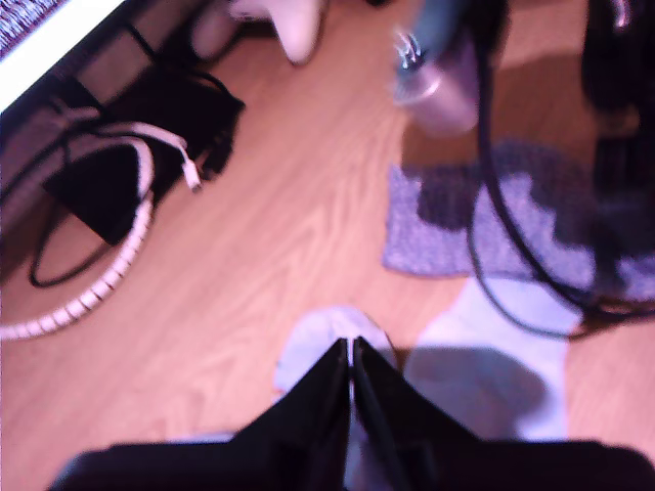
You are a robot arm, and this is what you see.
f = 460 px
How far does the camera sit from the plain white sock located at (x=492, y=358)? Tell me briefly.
255 mm, roughly.
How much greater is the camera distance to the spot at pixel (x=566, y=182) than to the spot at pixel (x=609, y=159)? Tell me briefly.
The spot at pixel (x=566, y=182) sits 111 mm further back.
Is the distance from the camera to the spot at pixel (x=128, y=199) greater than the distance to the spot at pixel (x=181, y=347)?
Yes
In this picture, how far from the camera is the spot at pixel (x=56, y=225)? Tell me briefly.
453 mm.
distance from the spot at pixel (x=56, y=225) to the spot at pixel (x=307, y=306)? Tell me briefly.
Close to 295 mm.
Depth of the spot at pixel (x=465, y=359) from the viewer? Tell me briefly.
The spot at pixel (x=465, y=359) sits about 260 mm away.
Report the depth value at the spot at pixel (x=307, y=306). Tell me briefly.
Its depth is about 313 mm.
